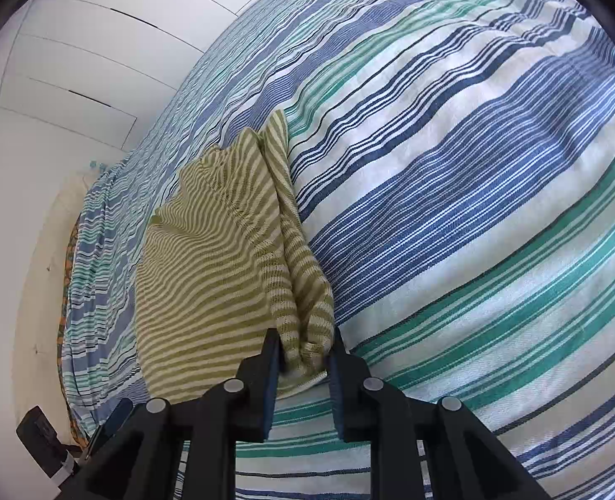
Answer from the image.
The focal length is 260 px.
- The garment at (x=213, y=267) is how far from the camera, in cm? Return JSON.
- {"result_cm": 17.5}
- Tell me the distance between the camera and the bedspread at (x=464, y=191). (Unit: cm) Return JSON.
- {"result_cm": 9.7}
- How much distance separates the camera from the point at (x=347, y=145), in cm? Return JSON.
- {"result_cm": 14.6}
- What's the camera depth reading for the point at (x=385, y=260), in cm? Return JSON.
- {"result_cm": 11.4}
